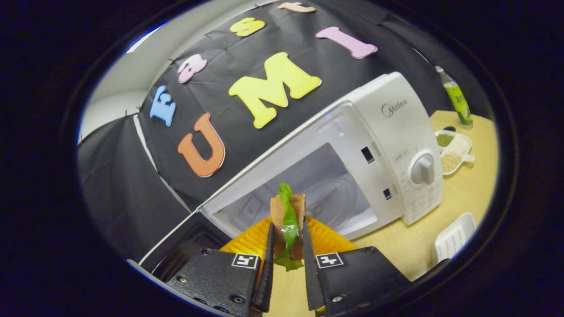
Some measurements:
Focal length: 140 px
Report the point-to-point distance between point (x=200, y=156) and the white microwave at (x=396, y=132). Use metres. 0.744 m
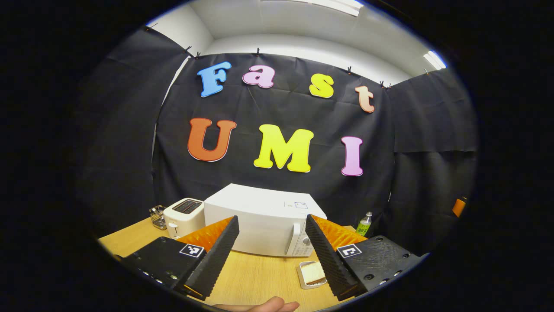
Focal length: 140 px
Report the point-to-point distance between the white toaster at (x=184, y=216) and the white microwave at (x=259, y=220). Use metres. 0.266 m
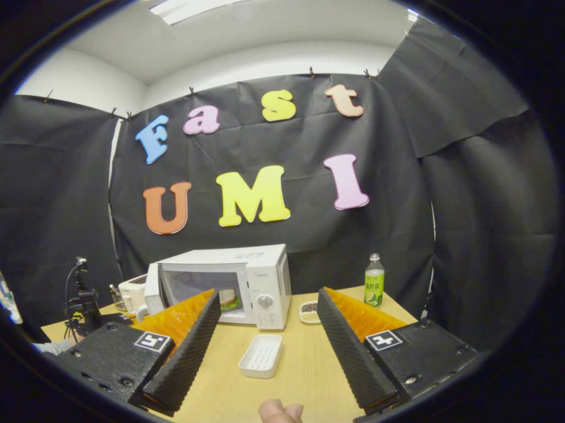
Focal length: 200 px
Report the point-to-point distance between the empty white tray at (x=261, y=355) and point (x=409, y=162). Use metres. 1.127 m
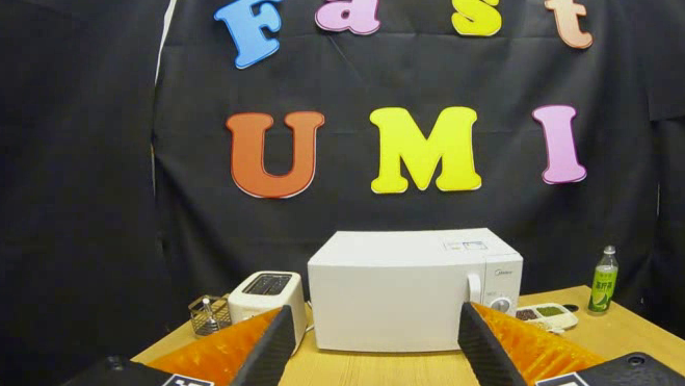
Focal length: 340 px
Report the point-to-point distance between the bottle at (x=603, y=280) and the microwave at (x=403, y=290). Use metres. 0.479 m
